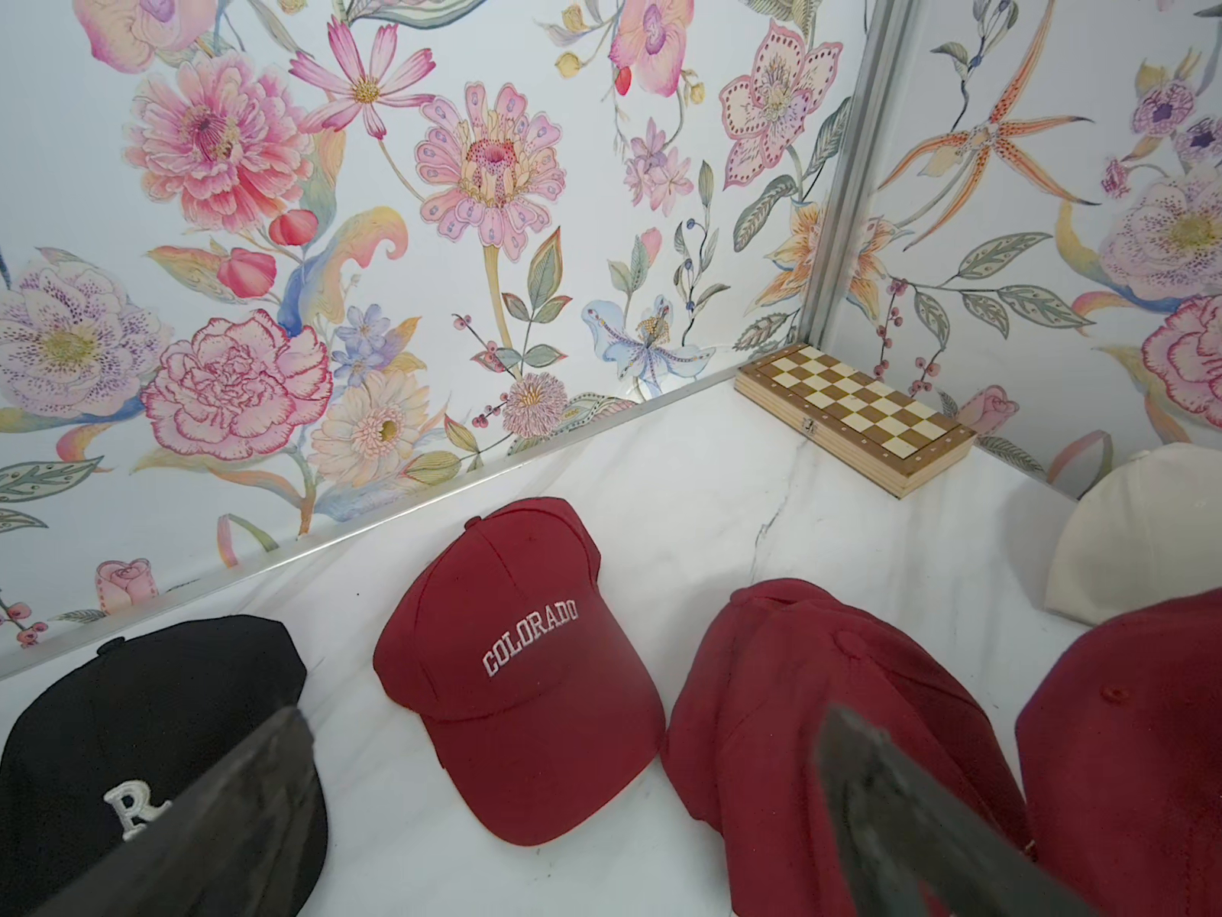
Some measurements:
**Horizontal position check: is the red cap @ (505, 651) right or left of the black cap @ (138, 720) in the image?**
right

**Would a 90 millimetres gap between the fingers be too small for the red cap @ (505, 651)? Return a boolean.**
true

